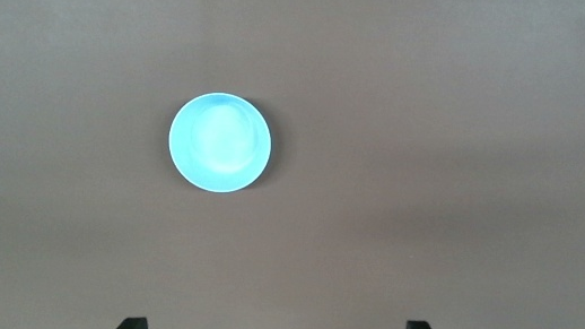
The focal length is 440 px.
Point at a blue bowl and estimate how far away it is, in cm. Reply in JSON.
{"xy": [220, 141], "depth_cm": 55.8}
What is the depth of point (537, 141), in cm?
58.5
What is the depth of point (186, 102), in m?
0.55
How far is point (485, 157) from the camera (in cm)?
58.6
